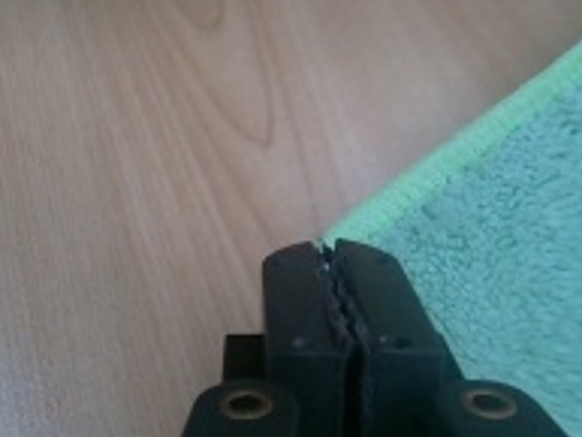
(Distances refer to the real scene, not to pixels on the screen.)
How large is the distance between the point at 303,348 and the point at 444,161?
0.287ft

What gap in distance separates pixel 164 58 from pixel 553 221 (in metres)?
0.10

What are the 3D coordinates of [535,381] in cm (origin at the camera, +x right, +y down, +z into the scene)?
(4.4, 3.0, 11.8)

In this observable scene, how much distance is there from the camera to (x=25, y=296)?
141 mm

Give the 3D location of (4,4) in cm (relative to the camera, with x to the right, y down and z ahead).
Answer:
(-8.0, -6.0, 18.4)

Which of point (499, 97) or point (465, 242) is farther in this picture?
point (499, 97)

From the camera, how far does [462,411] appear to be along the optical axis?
0.07 metres

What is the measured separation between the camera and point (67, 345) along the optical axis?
136 mm

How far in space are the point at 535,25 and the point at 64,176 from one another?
12.7 cm

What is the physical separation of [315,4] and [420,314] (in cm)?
12.0

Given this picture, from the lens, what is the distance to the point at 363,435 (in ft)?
0.25

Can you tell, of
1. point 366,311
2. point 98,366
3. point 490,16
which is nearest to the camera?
point 366,311

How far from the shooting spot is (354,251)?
0.11 meters

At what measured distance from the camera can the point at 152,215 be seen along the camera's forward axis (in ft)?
0.49

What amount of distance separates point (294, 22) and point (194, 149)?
0.05 meters

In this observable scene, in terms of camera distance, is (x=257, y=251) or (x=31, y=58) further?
(x=31, y=58)

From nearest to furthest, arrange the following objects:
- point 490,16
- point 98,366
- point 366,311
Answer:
point 366,311, point 98,366, point 490,16

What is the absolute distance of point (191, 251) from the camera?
14.6 cm

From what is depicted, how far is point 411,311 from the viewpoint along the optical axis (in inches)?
3.35

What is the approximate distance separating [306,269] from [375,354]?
29 millimetres

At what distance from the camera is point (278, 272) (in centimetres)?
9.9

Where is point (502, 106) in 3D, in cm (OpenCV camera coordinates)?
(5.1, -2.7, 16.4)

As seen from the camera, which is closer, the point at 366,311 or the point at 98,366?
the point at 366,311
